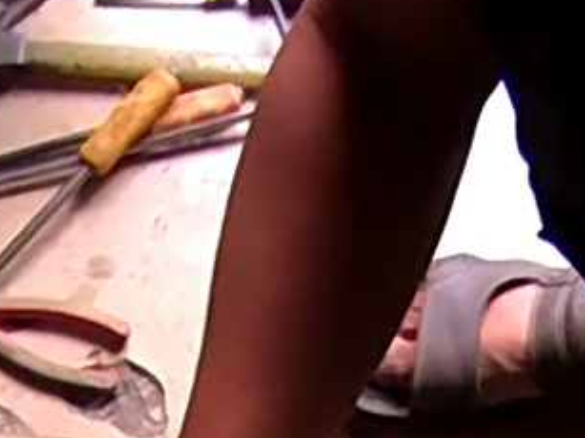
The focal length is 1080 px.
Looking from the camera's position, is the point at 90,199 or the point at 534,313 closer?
the point at 534,313

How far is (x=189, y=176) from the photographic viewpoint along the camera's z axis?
31.81 inches

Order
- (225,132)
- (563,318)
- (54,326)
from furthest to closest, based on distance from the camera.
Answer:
(225,132) → (54,326) → (563,318)

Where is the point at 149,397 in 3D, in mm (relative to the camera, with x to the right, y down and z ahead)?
(-97, 120, 726)

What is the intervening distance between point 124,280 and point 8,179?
121 millimetres

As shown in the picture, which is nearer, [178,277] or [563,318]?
[563,318]

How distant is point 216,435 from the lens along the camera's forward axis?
0.416m

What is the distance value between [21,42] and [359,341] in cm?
49.9

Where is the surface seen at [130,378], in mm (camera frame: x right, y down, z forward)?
(-110, 109, 733)

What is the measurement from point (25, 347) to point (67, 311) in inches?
1.49

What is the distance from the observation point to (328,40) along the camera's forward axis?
40.4 centimetres

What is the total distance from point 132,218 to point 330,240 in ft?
1.292

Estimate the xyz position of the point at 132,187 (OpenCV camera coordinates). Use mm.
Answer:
(-119, -23, 801)

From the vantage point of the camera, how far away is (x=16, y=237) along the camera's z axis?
0.766 metres

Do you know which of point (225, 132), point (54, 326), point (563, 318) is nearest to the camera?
point (563, 318)

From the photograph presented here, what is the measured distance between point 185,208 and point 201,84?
102 mm

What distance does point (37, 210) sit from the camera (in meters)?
0.777

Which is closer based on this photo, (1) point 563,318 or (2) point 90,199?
(1) point 563,318

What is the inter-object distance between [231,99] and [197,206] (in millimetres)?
92

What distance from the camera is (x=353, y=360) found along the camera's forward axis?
1.451 ft

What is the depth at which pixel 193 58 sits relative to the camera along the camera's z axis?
83.2 centimetres

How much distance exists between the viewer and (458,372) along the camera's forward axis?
0.689 meters

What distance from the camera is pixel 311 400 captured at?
43.0cm
